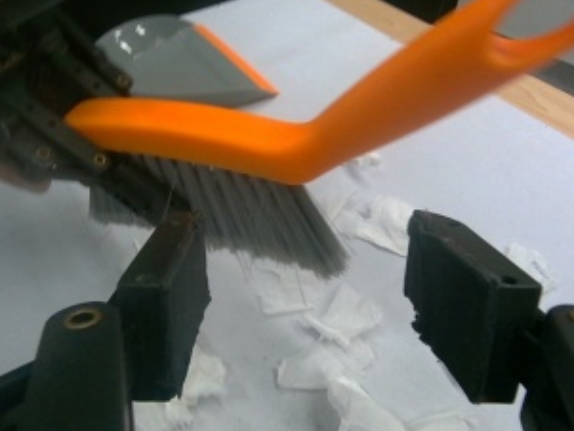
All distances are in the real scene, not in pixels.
What distance is there between the spot at pixel (136,58) and the spot at pixel (63,353)? Answer in a sentence.
Answer:
The spot at pixel (136,58) and the spot at pixel (63,353) sit about 453 millimetres from each other.
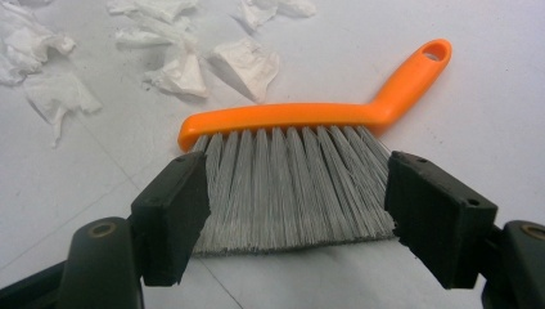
What distance is there between the spot at pixel (100,137) and the spot at pixel (446,223)? Answer in a sentence.
Answer:
The spot at pixel (100,137) and the spot at pixel (446,223) sit about 173 millimetres from each other.
